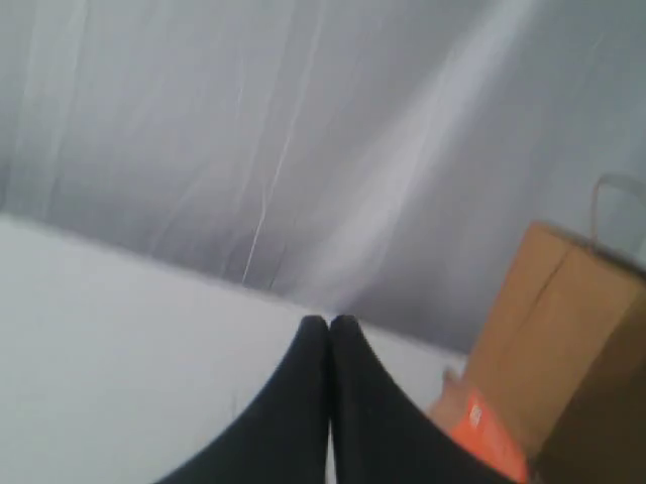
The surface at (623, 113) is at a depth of 578 millimeters.
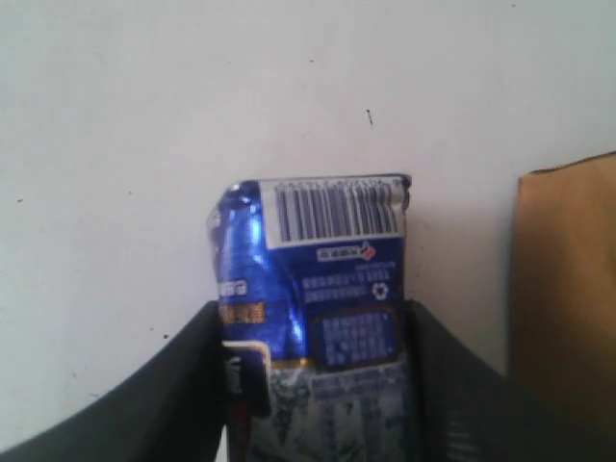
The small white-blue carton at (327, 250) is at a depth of 88 millimeters.
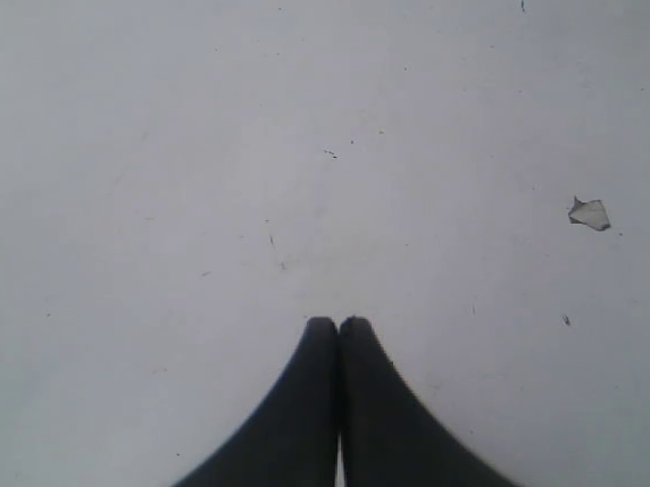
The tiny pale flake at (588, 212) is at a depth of 283 millimeters.
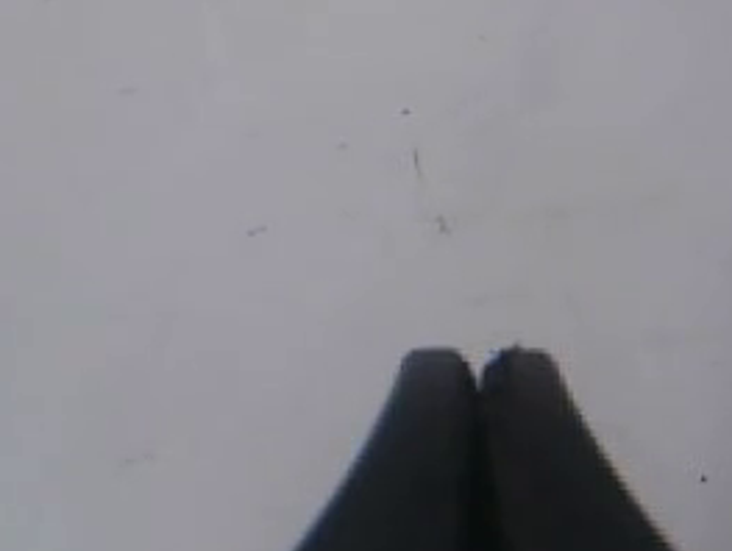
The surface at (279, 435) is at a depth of 232 millimeters.
